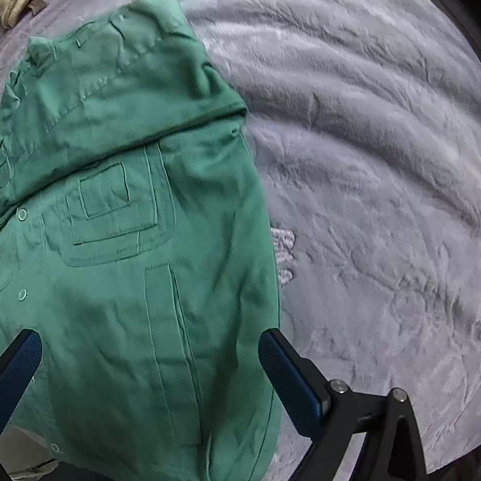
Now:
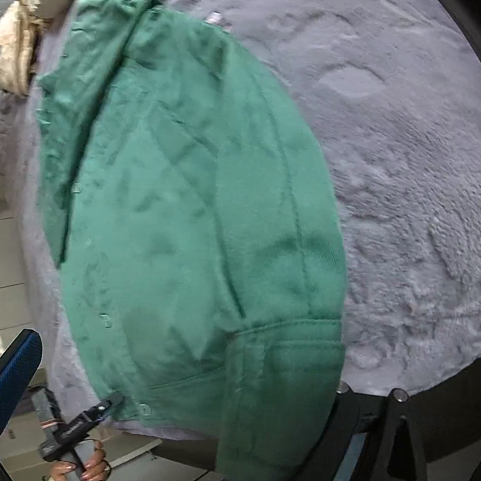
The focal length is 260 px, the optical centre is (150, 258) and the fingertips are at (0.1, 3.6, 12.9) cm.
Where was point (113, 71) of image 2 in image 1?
[130, 147]
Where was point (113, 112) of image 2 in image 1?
[103, 192]
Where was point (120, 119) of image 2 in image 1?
[108, 210]
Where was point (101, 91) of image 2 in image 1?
[102, 157]
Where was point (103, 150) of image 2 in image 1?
[70, 218]
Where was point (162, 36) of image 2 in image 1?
[219, 189]
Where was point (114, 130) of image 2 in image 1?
[94, 213]
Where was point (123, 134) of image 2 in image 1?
[103, 236]
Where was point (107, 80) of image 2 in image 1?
[116, 151]
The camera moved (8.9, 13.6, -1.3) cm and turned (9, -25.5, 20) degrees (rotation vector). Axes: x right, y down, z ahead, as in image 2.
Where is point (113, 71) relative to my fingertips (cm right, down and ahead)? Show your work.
Match in image 1: (130, 147)
Lens distortion: too large to triangulate
Depth by eye ~ 22.9 cm
Right of the camera ~ -4.1 cm
Down from the camera ~ -20.4 cm
Offset = (right, down, depth) - fingertips = (-4.1, -20.4, 22.9) - (0.1, 3.6, 12.9) = (-4.2, -24.0, 10.0) cm
Between the fingers? no
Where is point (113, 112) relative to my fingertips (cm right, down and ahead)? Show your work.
Match in image 1: (103, 192)
Lens distortion: too large to triangulate
Depth by eye ~ 25.1 cm
Right of the camera ~ -4.2 cm
Down from the camera ~ -16.0 cm
Offset = (right, down, depth) - fingertips = (-4.2, -16.0, 25.1) - (0.1, 3.6, 12.9) = (-4.3, -19.6, 12.2) cm
Between the fingers? no
